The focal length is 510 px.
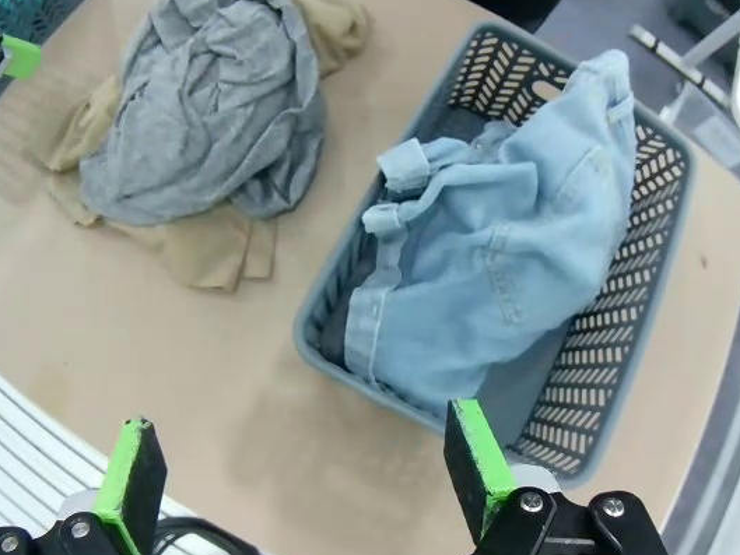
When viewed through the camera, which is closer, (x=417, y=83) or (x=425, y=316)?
(x=425, y=316)

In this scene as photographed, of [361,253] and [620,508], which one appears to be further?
[361,253]

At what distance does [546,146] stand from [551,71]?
0.113 m

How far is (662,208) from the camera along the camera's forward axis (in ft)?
1.245

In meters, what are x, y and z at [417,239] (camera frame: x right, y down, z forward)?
(0.032, -0.026, 0.346)

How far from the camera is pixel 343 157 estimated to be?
1.520 feet

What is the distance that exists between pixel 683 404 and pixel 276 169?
1.524 ft

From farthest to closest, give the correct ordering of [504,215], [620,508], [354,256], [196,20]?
[196,20], [354,256], [504,215], [620,508]

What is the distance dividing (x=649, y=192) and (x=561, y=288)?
6.52 inches

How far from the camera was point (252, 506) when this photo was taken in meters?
0.398

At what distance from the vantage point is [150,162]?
0.385 metres

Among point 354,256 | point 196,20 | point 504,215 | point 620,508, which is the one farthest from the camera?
point 196,20

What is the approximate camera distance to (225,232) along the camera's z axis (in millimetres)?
428

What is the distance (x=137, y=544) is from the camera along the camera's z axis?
0.094 m

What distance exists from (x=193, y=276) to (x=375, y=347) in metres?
0.173

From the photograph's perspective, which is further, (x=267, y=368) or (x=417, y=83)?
(x=417, y=83)

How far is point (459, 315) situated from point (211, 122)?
0.252 m

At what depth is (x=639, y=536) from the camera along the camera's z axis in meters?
0.081

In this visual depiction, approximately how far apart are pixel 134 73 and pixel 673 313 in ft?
1.894

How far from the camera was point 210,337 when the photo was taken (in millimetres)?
422

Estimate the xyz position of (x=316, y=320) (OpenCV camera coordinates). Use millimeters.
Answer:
(-37, 30, 348)

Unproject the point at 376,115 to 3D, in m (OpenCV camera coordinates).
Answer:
(0.006, -0.157, 0.475)

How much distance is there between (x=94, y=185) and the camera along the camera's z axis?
0.397 m
